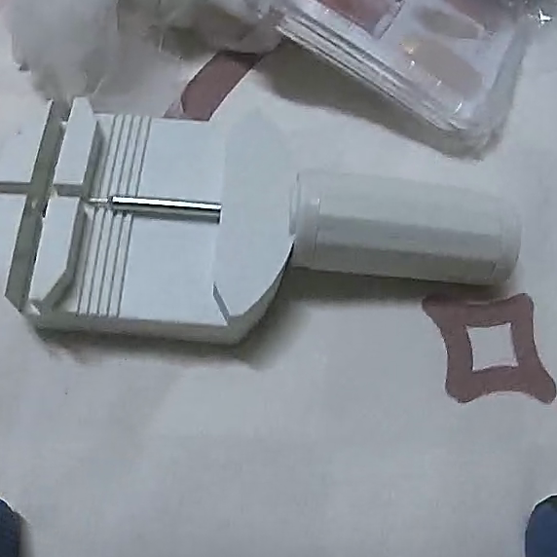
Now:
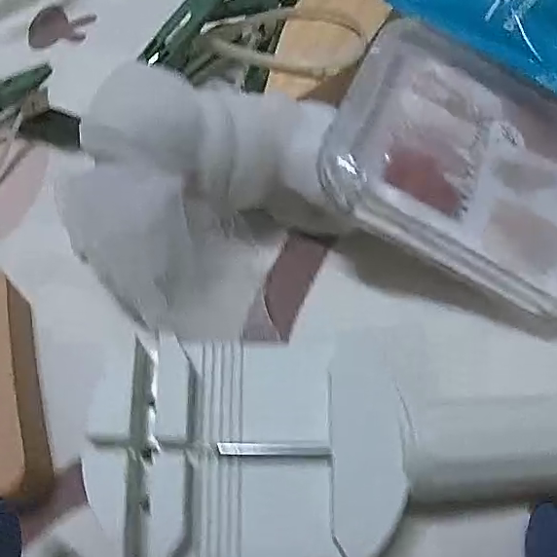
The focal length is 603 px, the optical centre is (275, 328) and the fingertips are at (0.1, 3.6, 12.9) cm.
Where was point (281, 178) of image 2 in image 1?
out of view
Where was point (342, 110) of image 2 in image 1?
out of view
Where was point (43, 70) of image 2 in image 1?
out of view
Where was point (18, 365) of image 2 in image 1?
out of view
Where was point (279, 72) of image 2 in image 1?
out of view
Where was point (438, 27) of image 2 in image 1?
out of view
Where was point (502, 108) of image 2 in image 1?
out of view
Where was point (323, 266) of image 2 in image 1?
[243, 79]
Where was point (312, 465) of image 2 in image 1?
[201, 222]
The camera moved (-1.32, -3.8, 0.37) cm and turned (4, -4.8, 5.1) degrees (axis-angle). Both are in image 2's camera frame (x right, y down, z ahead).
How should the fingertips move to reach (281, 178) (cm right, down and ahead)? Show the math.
In image 1: out of view, so can't triangulate
Depth ≈ 13.7 cm
Right of the camera = (x - centre x) × depth / focal length = (281 - 275) × 13.7 / 603 = 0.1 cm
Down from the camera = (y - centre y) × depth / focal length = (178 - 328) × 13.7 / 603 = -3.4 cm
Offset = (right, down, depth) - fingertips = (0.1, -3.4, 13.7) - (0.1, 3.6, 12.9) = (0.0, -7.0, 0.8) cm
Is that point where the fingertips would close? no
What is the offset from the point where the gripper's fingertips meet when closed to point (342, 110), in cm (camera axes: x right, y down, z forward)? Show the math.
In image 1: out of view, so can't triangulate
Depth ≈ 13.5 cm
Right of the camera ≈ 1.6 cm
Down from the camera ≈ -5.1 cm
Offset = (right, down, depth) - fingertips = (1.6, -5.1, 13.5) - (0.1, 3.6, 12.9) = (1.5, -8.7, 0.6) cm
Is that point where the fingertips would close? no
